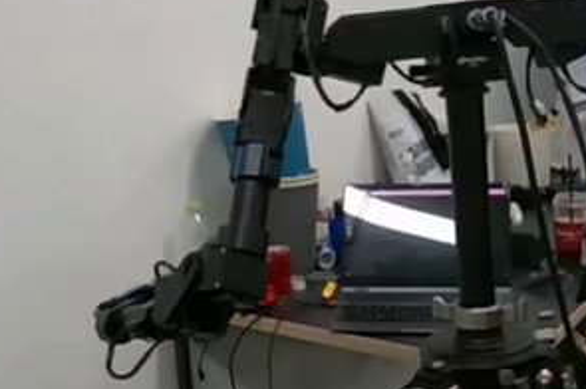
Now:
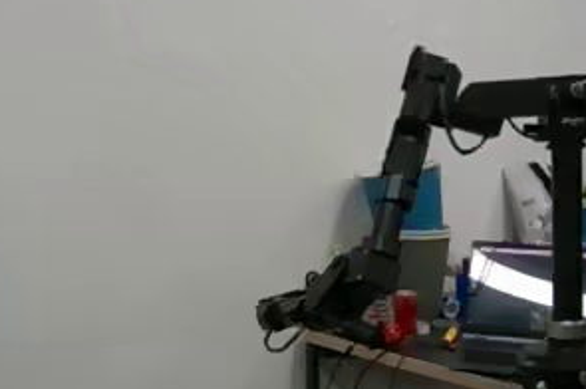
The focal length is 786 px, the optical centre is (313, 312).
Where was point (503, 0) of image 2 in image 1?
out of view
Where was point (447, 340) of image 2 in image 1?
[326, 297]
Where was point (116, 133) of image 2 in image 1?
out of view
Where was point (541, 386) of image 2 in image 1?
out of view
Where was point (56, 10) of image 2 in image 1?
out of view
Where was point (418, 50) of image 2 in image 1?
out of view
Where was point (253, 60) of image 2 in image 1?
out of view
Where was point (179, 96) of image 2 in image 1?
out of view
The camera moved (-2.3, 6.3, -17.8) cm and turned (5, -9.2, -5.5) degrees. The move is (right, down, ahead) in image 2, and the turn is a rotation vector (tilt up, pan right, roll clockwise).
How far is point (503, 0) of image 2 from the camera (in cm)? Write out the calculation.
Match in image 1: out of view, so can't triangulate
Estimated depth ≈ 232.8 cm
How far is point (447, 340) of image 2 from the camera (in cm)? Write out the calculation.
Match in image 1: (326, 297)
Lens distortion: small
Without the rotation = (326, 297) rotated by (-5, 9.2, 5.5) degrees = (452, 374)
Parallax in y = 374 - 340 = 34 px
Pixels from centre = 374 - 312 = 62 px
Depth = (focal length · move down - pixels from centre · move ahead) / parallax = (786 · 6.3 - 62 · (-17.8)) / 34 = (4951.8 - (-1103.6)) / 34 = 6055.4 / 34 = 178.1 cm
